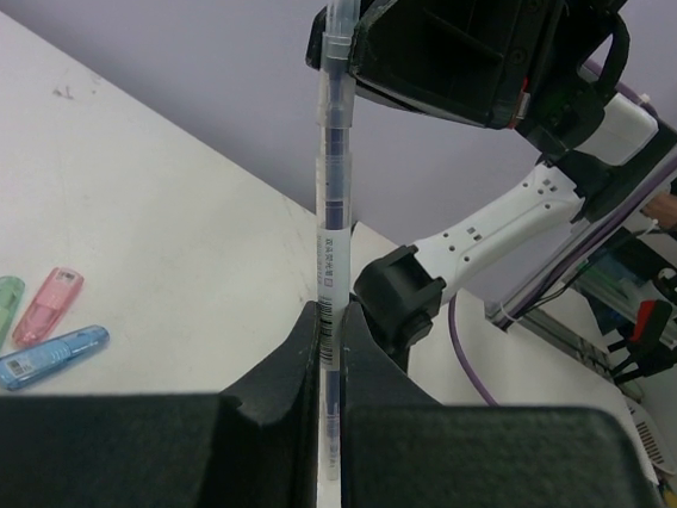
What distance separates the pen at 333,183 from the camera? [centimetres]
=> Estimated at 12.6cm.
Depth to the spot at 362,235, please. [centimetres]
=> The depth is 76.9cm.
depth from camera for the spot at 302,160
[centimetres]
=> Looks like 75.7cm.
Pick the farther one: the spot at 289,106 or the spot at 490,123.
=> I think the spot at 289,106.
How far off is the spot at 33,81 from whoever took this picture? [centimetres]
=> Somewhere near 61.8cm.
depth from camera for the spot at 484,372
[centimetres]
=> The depth is 67.1cm.
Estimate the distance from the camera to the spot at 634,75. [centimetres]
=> Somewhere near 59.5cm.
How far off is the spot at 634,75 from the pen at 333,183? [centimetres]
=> Straight line: 64.8cm.
